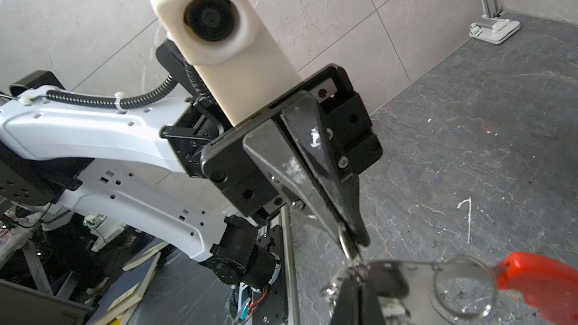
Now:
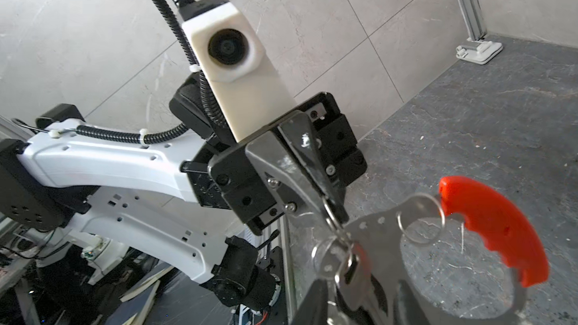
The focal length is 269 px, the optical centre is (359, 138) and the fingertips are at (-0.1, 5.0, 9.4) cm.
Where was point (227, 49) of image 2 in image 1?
[211, 20]
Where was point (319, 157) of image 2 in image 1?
[330, 153]
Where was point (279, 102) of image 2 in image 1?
[281, 80]
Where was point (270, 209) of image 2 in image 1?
[273, 199]
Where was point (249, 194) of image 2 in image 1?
[250, 188]
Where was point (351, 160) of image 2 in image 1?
[365, 147]
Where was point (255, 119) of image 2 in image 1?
[252, 100]
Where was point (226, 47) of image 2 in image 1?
[209, 18]
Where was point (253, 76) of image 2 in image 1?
[246, 55]
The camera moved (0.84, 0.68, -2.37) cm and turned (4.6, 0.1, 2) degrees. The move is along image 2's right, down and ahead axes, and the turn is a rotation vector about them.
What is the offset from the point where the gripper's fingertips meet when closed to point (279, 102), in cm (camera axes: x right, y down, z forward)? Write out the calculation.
Match in image 1: (281, 80)
Lens distortion: small
Without the rotation = (281, 80) rotated by (-4.6, -0.1, -2) degrees = (280, 105)
Parallax in y = 105 - 102 = 3 px, too small to triangulate
Depth by eye ≈ 19.1 cm
Right of the camera ≈ -5.7 cm
Down from the camera ≈ -2.4 cm
From the fingertips = (right, down, depth) - fingertips = (-5.7, -2.4, 19.1) - (-0.1, 5.0, 9.4) = (-5.6, -7.4, 9.7) cm
Between the fingers? no
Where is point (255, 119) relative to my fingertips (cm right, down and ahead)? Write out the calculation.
Match in image 1: (252, 100)
Lens distortion: small
Without the rotation = (252, 100) rotated by (-4.6, -0.1, -2) degrees = (251, 126)
Parallax in y = 126 - 119 = 7 px, too small to triangulate
Depth by eye ≈ 18.5 cm
Right of the camera = (x - centre x) · depth / focal length = (255 - 359) · 18.5 / 269 = -7.2 cm
Down from the camera = (y - centre y) · depth / focal length = (119 - 138) · 18.5 / 269 = -1.3 cm
From the fingertips = (right, down, depth) - fingertips = (-7.2, -1.3, 18.5) - (-0.1, 5.0, 9.4) = (-7.1, -6.3, 9.1) cm
Between the fingers? no
